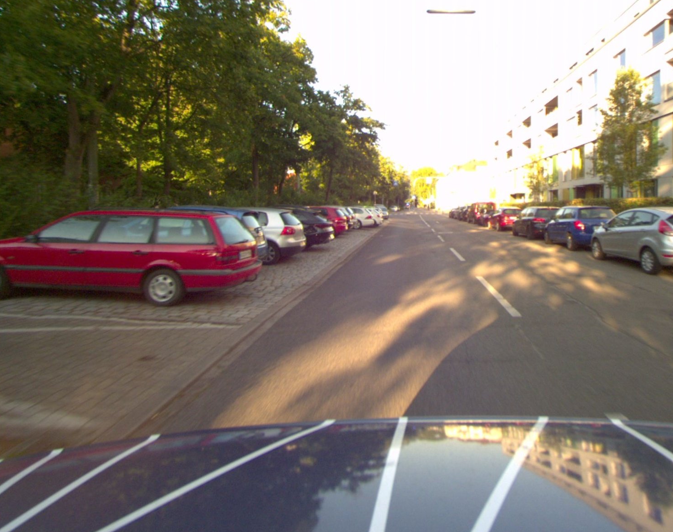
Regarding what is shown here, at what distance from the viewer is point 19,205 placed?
9096 millimetres

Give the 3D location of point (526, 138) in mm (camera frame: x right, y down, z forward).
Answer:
(24966, -16491, 49100)

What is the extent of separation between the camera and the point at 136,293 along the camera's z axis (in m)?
6.93

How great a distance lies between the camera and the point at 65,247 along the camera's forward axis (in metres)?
7.36

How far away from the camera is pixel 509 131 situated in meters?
59.1

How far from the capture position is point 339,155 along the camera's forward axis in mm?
25419

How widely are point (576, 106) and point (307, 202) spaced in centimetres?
2569

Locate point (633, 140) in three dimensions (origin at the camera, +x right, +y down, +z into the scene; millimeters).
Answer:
(17129, -7071, 20637)

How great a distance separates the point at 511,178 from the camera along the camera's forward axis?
193ft

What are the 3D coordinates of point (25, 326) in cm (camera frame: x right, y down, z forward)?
(-402, 73, 643)

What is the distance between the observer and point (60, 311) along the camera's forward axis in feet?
23.8

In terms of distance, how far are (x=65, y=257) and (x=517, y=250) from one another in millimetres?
12185

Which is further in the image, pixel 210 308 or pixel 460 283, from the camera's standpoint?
pixel 460 283

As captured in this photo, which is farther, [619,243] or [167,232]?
[619,243]

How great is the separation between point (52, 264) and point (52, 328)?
1.09 metres

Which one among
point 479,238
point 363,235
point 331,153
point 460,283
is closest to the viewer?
point 460,283

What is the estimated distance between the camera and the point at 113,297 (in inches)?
270

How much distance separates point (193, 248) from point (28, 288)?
2432mm

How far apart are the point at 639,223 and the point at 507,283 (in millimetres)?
3716

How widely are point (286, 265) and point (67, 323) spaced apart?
6052 millimetres

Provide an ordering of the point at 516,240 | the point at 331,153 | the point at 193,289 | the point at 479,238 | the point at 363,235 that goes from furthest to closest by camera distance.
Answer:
the point at 331,153, the point at 363,235, the point at 479,238, the point at 516,240, the point at 193,289

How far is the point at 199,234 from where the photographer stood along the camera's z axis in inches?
264

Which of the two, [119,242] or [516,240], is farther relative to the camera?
[516,240]
